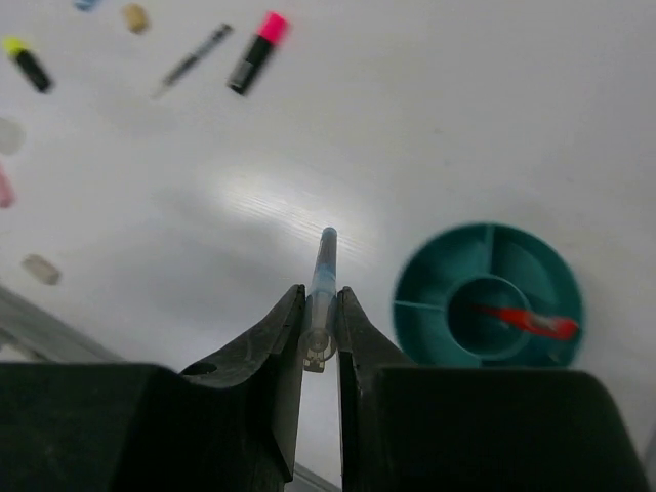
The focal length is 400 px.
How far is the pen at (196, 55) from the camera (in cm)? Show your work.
Actual size: about 13.9 cm
Endpoints: (152, 96), (229, 26)
Size in pixels = sqrt((229 - 152)^2 + (96 - 26)^2) = 104 px
Distance from the camera = focal length * actual size / size in pixels = 400 * 13.9 / 104 = 53.5 cm
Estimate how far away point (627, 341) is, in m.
0.375
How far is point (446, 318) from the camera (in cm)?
30.5
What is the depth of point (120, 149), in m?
0.545
